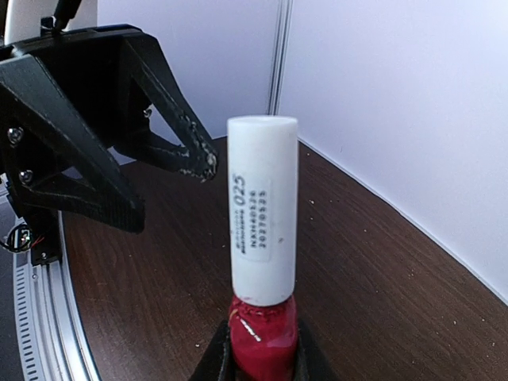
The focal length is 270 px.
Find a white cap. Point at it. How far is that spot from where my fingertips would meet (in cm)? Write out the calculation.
Where the fingertips would meet: at (261, 332), depth ≈ 9.2 cm
White cap: at (262, 142), depth ≈ 5.0 cm
Forward = object depth - fingertip depth = 5.0 - 9.2 = -4.2 cm
Right of the fingertips ≈ -0.1 cm
Down from the fingertips ≈ -6.3 cm
Straight-line distance = sqrt(forward^2 + right^2 + down^2) = sqrt((-4.2)^2 + (-0.1)^2 + (-6.3)^2) = 7.6 cm
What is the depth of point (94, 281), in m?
0.39
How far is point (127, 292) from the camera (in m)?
0.39
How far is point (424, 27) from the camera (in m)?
0.44
